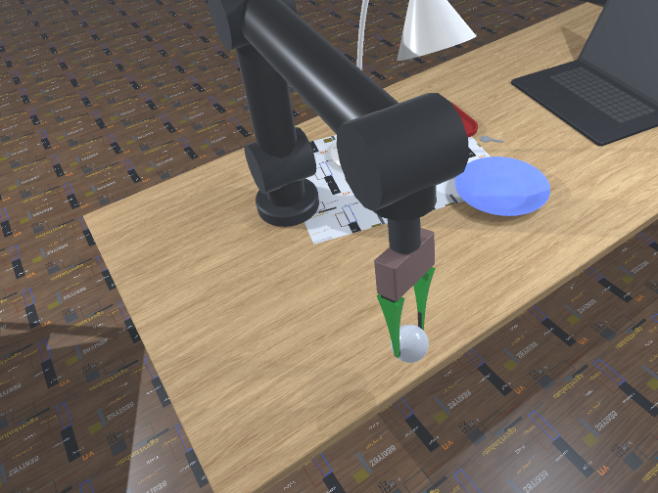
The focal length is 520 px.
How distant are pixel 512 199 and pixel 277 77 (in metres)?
0.563

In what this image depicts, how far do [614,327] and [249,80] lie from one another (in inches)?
51.93

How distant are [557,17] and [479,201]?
996mm

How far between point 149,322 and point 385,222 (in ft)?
1.671

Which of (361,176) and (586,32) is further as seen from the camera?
(586,32)

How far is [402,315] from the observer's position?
3.052ft

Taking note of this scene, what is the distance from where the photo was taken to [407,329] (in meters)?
0.767

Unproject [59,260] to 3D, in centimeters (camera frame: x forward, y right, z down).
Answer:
(195.4, -101.3, 5.3)

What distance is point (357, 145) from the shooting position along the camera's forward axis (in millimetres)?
561

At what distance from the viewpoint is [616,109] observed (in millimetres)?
1296

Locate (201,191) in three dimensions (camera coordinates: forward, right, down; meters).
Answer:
(1.219, -0.301, -0.131)

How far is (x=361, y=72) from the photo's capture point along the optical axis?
2.129 feet

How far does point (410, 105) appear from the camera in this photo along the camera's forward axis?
57.3cm

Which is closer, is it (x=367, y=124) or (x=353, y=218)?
(x=367, y=124)

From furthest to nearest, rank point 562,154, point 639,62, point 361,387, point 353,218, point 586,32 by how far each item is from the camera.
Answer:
point 586,32, point 639,62, point 562,154, point 353,218, point 361,387

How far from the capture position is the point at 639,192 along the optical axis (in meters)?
1.100

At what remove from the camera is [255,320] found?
0.949 m

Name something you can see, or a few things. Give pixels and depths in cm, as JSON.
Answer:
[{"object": "laptop", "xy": [630, 67], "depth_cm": 134.3}, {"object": "plate", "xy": [502, 186], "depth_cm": 114.1}, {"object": "ball", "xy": [412, 343], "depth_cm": 75.4}]
